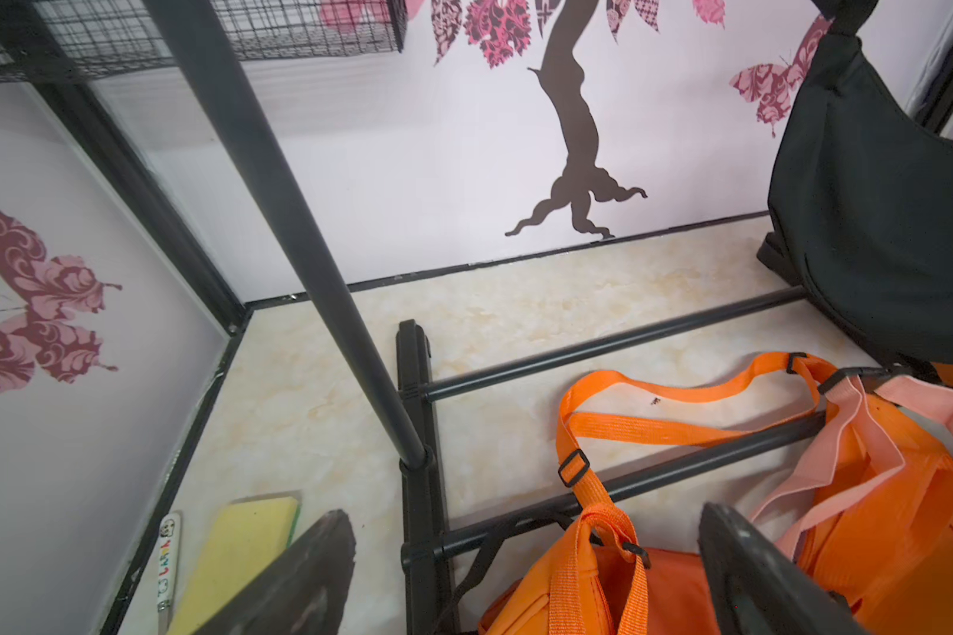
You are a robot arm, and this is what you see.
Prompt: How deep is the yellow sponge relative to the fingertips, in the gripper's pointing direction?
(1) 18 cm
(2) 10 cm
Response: 1

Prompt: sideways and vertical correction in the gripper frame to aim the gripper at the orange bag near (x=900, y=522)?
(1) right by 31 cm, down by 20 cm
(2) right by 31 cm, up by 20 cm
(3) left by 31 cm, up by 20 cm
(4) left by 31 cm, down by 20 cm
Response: 1

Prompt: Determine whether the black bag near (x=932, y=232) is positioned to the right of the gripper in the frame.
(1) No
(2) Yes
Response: 2

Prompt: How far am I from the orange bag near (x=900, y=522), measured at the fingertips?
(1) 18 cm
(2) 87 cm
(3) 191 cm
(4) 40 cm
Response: 4

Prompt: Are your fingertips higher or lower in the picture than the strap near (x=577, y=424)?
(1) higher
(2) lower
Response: 2

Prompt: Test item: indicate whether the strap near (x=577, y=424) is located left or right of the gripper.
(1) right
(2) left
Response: 1

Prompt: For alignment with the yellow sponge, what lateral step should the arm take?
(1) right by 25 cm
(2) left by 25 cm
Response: 2

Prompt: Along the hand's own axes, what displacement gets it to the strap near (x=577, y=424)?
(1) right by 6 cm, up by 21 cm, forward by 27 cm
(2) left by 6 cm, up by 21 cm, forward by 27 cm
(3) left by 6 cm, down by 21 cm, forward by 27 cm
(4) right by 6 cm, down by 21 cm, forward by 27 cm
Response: 4

